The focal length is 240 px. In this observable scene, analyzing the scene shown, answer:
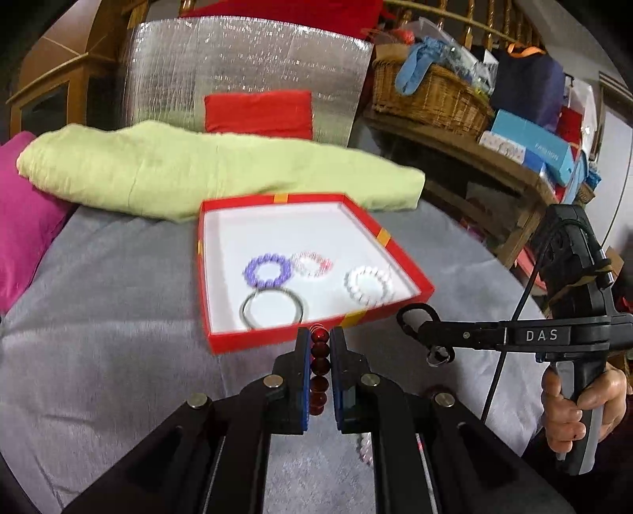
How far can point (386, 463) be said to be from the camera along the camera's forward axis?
0.143 feet

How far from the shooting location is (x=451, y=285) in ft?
1.175

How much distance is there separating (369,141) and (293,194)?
0.863 m

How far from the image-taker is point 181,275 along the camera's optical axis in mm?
267

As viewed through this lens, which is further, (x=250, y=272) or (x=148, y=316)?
(x=250, y=272)

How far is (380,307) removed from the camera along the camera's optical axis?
247 millimetres

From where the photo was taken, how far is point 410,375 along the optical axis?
0.215m

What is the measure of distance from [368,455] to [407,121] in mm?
918

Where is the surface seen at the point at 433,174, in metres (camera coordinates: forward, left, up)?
(0.962, -0.542, 0.450)

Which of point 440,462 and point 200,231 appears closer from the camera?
point 440,462

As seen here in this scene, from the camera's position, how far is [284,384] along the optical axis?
77mm

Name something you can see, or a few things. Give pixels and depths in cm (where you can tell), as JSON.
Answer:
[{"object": "grey cover", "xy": [99, 356]}, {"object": "red box", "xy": [390, 253], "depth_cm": 35.8}, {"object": "folded light-green cloth", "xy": [214, 174], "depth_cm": 36.5}]

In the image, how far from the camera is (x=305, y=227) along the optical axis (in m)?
0.385

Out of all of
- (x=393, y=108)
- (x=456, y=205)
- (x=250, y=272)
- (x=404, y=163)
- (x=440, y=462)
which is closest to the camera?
(x=440, y=462)

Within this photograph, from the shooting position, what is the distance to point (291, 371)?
0.087m

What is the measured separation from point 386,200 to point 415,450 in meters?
0.526

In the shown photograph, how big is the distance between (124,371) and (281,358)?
0.178 m

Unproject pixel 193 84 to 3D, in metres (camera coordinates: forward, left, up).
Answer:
(0.617, 0.460, 0.704)
